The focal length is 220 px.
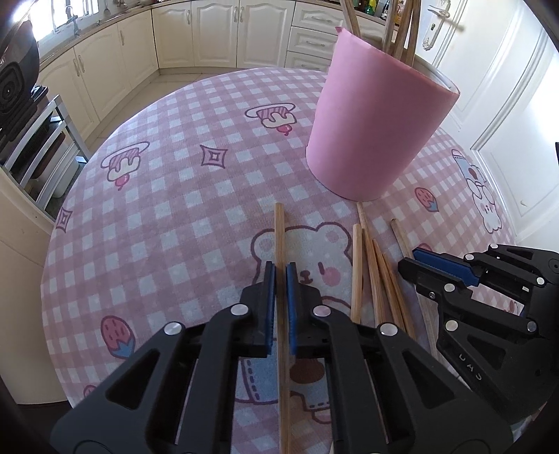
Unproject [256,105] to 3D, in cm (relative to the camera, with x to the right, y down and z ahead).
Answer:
(-2.6, -11.4, 20.4)

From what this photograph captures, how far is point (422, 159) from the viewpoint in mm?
204

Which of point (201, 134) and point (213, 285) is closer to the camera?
point (213, 285)

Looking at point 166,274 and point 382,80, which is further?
point 166,274

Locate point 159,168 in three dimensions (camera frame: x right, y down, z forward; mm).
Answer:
(-98, -38, 152)

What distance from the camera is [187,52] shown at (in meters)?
1.330

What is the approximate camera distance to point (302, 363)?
0.101 m

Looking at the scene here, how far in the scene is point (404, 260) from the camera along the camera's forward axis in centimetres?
13.0

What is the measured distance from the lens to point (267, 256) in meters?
0.130

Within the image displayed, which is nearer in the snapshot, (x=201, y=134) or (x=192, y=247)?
(x=192, y=247)

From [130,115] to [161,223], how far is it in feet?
5.362

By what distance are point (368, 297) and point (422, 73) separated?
0.528ft

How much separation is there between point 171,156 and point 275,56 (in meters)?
1.688

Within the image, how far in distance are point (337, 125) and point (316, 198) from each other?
56 mm

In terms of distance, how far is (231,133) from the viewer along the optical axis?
0.179m

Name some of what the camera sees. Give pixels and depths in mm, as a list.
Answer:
- pink checked cloth (168,210): 136 mm
- pink cup (377,128): 103 mm

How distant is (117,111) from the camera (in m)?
1.172

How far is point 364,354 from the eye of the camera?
0.210ft
